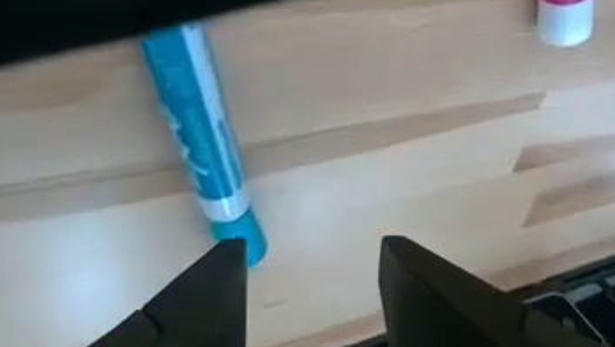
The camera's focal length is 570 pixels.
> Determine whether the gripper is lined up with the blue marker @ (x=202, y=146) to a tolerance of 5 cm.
Yep.
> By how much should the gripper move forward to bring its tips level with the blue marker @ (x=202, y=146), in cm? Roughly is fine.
About 6 cm.
